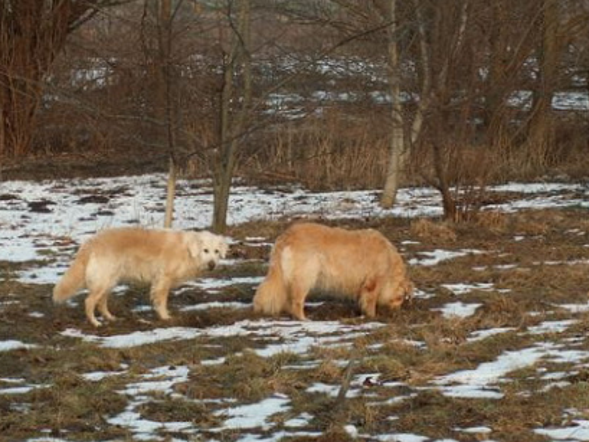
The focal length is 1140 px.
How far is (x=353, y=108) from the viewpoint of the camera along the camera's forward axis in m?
21.6

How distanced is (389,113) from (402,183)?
10.8ft

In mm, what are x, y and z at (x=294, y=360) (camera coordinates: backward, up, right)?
(-8233, -1012, 0)

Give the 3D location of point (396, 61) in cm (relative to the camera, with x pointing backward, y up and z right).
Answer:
(-1620, 225, 144)

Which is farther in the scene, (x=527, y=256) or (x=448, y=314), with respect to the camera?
(x=527, y=256)

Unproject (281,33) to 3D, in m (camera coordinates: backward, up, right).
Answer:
(-16.60, 2.70, -0.19)

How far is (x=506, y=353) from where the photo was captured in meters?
8.27

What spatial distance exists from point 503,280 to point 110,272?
153 inches

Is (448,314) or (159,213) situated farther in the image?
(159,213)

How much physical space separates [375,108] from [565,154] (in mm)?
6321

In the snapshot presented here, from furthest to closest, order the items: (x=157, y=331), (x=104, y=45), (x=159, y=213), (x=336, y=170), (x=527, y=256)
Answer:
(x=104, y=45) → (x=336, y=170) → (x=159, y=213) → (x=527, y=256) → (x=157, y=331)

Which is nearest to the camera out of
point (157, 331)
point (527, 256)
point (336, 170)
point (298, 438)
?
point (298, 438)

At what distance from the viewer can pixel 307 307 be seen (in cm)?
1078

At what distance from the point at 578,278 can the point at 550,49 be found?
11.7m

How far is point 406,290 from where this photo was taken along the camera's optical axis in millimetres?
10313

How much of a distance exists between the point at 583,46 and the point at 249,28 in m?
12.3

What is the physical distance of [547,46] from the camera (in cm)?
2190

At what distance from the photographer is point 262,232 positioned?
14.6 meters

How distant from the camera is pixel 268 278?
10.1 meters

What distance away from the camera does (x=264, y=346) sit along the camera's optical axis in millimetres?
8802

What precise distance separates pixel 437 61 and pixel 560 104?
14.9m

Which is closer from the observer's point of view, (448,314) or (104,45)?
(448,314)

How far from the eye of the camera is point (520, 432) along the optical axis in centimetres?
628
